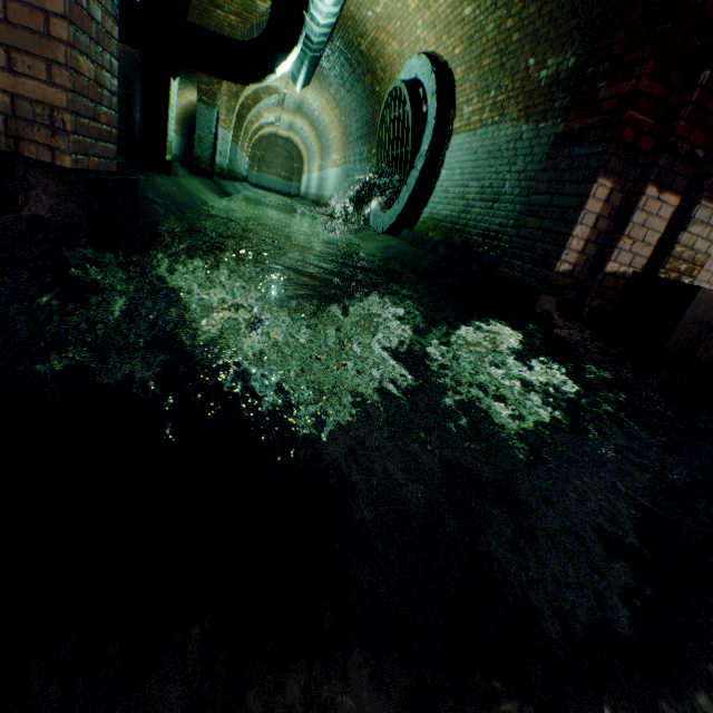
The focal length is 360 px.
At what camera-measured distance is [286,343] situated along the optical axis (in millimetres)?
2029

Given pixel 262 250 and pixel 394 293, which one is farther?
pixel 262 250

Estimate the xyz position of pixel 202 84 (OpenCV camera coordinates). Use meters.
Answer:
(-4.15, -7.33, 9.59)

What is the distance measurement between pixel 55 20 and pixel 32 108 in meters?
0.40

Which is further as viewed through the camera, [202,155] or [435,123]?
[202,155]

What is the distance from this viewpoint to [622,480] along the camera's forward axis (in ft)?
4.48

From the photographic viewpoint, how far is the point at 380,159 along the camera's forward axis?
346 inches

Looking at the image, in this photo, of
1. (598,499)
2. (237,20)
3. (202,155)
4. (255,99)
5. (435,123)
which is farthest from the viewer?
(255,99)

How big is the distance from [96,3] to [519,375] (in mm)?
3092

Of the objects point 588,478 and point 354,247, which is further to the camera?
point 354,247

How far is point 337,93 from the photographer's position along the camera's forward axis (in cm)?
1311

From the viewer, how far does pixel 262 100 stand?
1742cm

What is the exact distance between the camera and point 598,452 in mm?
1518

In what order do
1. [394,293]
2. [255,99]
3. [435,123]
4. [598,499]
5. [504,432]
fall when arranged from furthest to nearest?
[255,99] > [435,123] > [394,293] > [504,432] > [598,499]

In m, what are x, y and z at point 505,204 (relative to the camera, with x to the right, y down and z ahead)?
(1.90, -1.95, 4.56)

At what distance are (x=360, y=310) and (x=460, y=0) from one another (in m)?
5.73

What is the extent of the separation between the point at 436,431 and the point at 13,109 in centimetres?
257

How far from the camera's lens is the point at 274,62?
20.3 ft

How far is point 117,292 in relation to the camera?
5.47 feet

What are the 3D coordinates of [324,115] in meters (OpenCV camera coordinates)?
(-1.48, -11.21, 16.56)

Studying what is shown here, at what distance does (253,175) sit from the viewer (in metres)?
32.2

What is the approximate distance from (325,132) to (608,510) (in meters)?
20.8

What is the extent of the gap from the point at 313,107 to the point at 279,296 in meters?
18.3
